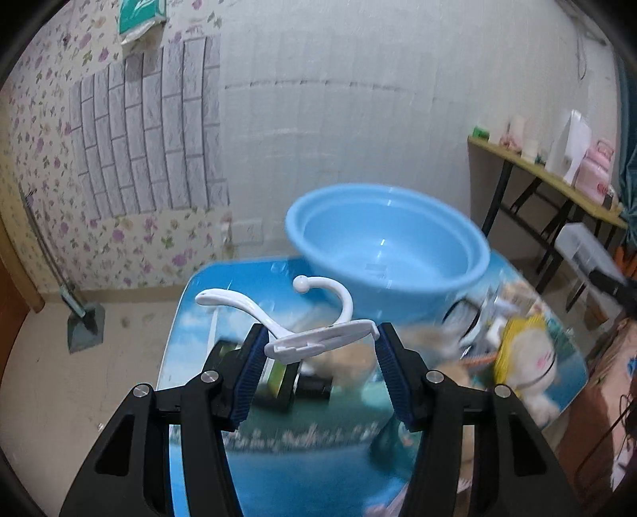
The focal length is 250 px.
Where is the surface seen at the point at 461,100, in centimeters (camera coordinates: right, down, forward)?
(52.0, -60.8, 63.2)

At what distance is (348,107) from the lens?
0.641 m

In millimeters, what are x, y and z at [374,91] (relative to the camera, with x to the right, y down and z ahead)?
(171, -549, 612)

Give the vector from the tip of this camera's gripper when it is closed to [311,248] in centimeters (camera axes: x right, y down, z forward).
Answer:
(-0.7, -5.1, 9.5)

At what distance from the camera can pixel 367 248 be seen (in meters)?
0.391

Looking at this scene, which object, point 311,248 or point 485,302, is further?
point 485,302

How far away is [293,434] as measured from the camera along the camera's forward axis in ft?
0.567

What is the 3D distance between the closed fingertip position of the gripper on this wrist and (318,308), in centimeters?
16.6

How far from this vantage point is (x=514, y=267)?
4.096 feet

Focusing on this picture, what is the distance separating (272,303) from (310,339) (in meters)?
0.202

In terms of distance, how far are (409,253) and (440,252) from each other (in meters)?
0.055

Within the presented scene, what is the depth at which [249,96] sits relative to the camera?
572 millimetres

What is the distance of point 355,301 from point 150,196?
2.743 feet

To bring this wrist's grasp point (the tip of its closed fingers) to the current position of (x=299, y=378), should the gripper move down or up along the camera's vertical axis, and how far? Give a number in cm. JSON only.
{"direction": "down", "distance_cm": 6.2}

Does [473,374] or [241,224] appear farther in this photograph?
[241,224]

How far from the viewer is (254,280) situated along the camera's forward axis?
33.6 cm

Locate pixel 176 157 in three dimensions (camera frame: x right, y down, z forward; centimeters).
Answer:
(-47.0, -35.5, 64.3)

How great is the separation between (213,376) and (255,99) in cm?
75.4

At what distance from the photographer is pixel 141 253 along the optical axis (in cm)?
82.8

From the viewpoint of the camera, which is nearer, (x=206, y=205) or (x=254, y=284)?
(x=254, y=284)

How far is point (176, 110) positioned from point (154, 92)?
0.115 meters

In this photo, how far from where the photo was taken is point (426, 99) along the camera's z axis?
0.634 m

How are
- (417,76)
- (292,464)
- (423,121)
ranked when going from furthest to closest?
1. (423,121)
2. (417,76)
3. (292,464)

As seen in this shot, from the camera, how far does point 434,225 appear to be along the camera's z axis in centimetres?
35.1

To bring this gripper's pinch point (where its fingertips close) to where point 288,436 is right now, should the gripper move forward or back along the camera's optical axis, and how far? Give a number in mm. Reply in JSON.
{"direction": "forward", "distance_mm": 40}

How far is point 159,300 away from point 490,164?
1.630m

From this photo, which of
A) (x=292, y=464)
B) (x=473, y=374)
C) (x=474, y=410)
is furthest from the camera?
(x=473, y=374)
